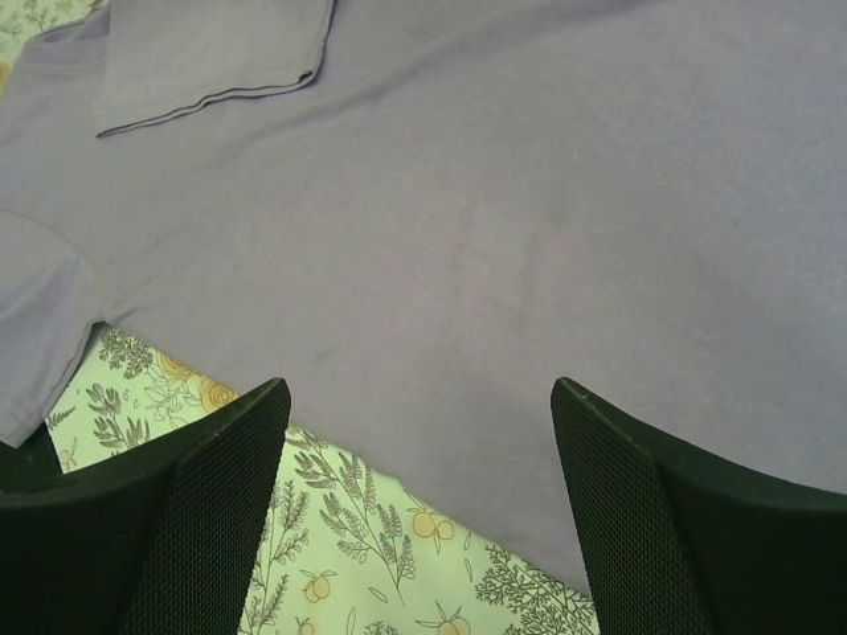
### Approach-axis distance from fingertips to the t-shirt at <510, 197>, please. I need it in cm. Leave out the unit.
15

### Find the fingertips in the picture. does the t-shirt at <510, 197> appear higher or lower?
higher

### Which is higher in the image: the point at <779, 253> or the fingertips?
the point at <779, 253>

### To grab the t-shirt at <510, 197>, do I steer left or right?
right

